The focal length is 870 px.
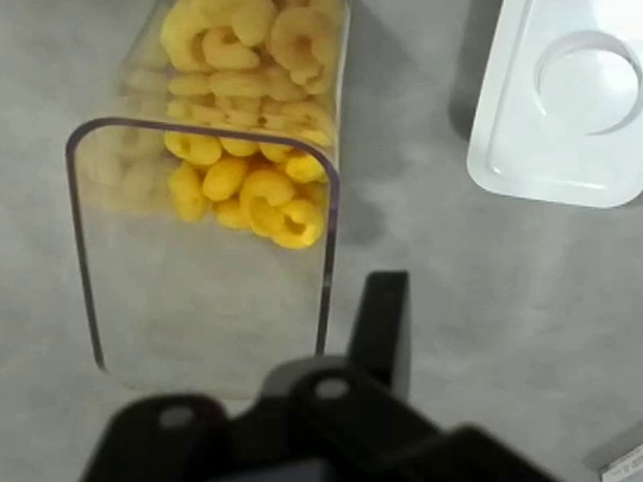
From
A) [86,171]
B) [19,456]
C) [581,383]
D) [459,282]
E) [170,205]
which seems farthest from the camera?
[19,456]

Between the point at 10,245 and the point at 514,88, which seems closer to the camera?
the point at 514,88

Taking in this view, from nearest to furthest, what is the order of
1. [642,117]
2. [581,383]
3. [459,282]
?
[642,117], [459,282], [581,383]

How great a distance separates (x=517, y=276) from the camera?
57.6 centimetres

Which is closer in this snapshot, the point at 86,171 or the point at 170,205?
the point at 86,171

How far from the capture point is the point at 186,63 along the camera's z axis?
0.441 meters

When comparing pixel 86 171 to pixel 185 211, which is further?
pixel 185 211

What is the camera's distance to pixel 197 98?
403mm

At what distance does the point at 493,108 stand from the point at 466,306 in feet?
0.593

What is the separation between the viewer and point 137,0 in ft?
1.551

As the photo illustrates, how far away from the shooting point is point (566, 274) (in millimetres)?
568

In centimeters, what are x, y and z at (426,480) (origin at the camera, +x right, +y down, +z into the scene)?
(1.1, 2.4, 9.0)

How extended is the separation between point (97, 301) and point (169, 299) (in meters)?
0.208

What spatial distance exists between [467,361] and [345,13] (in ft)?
0.973

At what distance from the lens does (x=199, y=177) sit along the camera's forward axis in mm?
508

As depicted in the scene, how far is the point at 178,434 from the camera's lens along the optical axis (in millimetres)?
107

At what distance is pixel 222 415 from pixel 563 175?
41.6 cm

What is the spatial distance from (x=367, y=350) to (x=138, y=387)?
0.588 meters

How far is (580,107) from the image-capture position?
0.448 meters

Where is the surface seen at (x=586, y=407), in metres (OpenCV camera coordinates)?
(0.205, 0.131, 0.660)

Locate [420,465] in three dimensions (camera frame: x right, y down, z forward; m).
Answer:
(0.010, 0.023, 0.092)

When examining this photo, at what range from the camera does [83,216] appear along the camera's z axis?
1.245ft

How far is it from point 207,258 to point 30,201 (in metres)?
0.109
